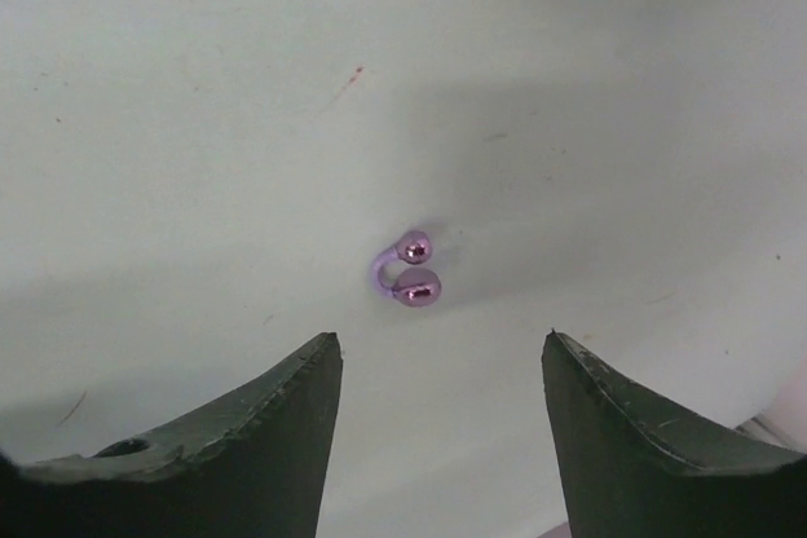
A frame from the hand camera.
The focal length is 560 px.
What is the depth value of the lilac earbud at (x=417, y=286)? 0.217 m
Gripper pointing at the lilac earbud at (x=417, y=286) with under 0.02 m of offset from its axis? no
